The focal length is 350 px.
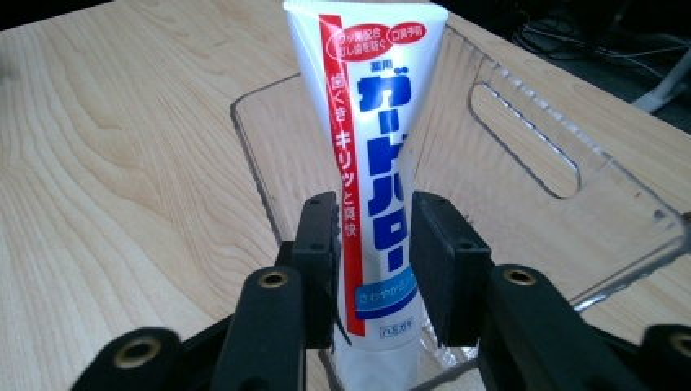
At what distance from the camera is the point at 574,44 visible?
1.442 m

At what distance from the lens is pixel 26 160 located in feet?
0.835

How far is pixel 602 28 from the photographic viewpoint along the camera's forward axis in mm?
1362

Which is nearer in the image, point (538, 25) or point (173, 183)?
point (173, 183)

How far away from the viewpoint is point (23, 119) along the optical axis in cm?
28.1

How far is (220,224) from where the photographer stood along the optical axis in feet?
0.726

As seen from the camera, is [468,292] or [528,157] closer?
[468,292]

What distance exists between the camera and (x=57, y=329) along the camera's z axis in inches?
7.19

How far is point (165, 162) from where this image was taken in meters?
0.253

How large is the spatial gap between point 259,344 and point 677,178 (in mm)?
306

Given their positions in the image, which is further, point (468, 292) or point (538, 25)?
point (538, 25)

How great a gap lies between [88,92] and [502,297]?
0.360 metres

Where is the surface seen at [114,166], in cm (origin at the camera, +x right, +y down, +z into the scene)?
(-16.3, -2.1, 25.0)

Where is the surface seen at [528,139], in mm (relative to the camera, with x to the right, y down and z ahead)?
(139, -43, 265)

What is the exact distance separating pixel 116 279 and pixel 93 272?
16 millimetres

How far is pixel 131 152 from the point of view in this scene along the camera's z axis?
25.8cm

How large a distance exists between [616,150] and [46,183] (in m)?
0.406
